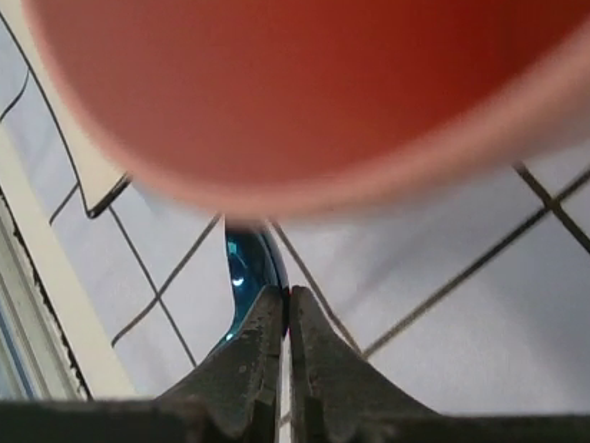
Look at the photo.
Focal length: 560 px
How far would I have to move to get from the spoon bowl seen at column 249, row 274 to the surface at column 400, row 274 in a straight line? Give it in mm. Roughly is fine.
~61 millimetres

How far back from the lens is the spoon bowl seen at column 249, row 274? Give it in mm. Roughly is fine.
~145 millimetres

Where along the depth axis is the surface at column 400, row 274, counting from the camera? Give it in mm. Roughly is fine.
~184 millimetres

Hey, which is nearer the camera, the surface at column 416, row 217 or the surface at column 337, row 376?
the surface at column 337, row 376

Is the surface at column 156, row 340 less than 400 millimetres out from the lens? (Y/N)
Y

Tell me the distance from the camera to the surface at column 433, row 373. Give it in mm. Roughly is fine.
~179 millimetres

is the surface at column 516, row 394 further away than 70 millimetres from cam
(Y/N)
Y

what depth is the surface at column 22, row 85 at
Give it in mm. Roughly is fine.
~337 millimetres

